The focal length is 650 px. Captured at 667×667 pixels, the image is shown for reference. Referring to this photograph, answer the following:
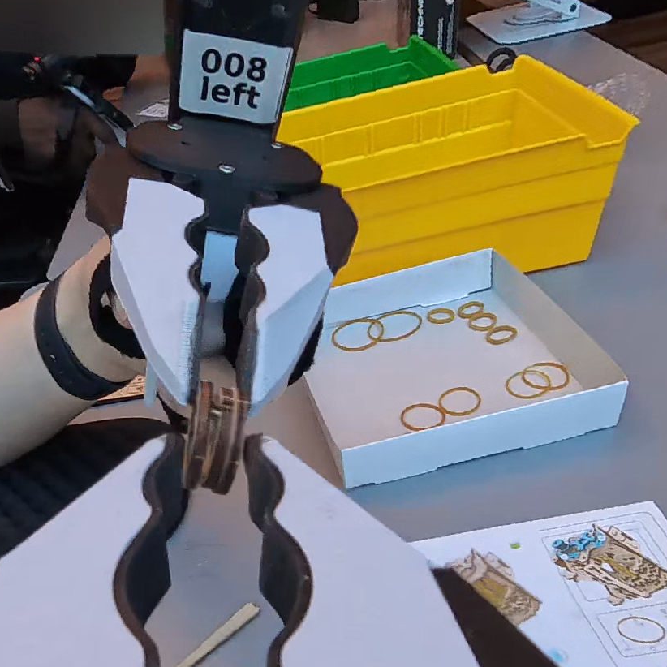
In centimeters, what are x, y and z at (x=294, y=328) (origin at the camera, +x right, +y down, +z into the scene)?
(-1.2, 0.1, 18.2)

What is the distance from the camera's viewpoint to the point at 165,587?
0.102 m

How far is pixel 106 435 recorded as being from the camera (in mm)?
427

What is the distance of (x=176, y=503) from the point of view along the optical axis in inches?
4.74

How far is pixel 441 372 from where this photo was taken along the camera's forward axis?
0.488 meters

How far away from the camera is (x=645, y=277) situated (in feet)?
1.846

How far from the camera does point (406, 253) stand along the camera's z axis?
1.814 feet

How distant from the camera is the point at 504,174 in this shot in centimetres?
53.0

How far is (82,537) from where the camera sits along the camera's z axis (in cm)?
9.1

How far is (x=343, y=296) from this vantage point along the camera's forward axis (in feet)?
1.780
